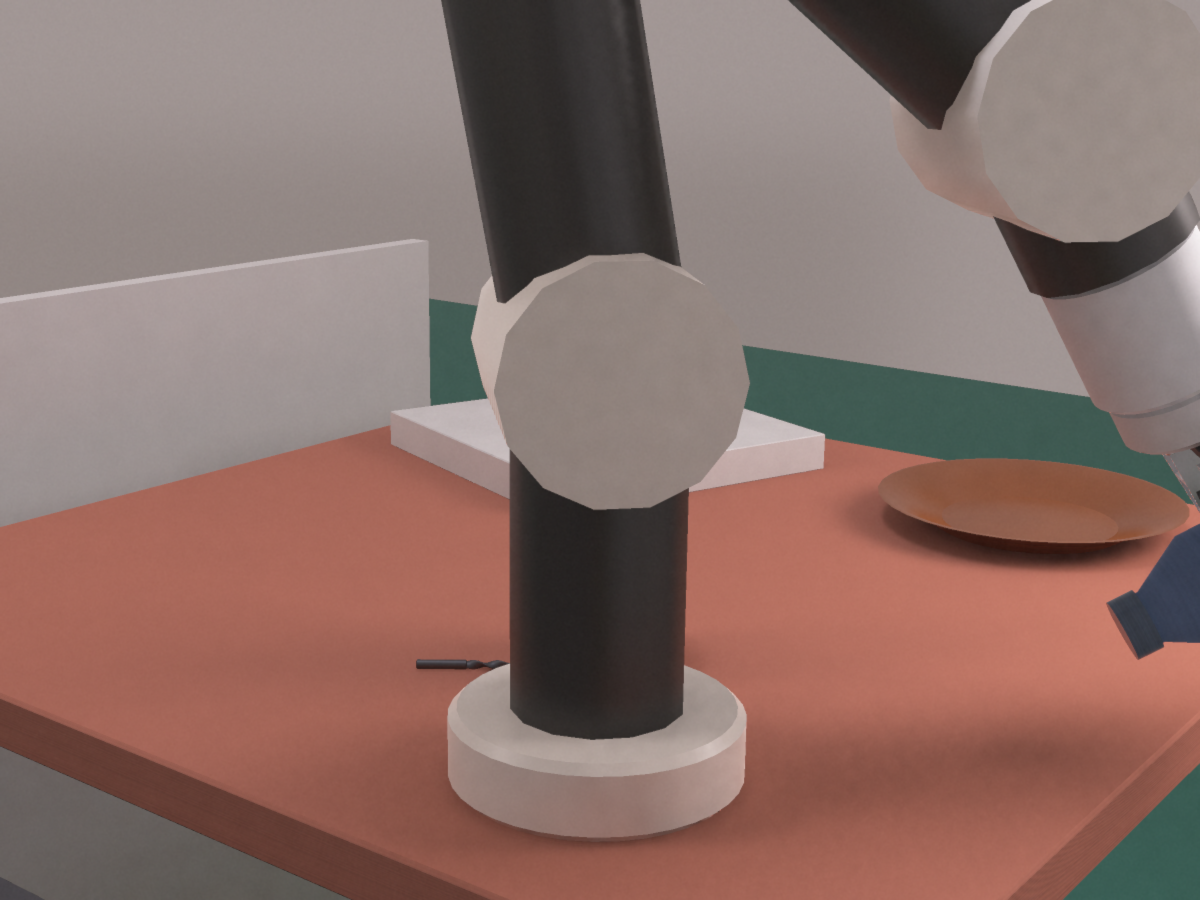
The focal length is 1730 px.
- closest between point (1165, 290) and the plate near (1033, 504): point (1165, 290)
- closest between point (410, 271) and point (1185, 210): point (1185, 210)
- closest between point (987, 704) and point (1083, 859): point (1083, 859)
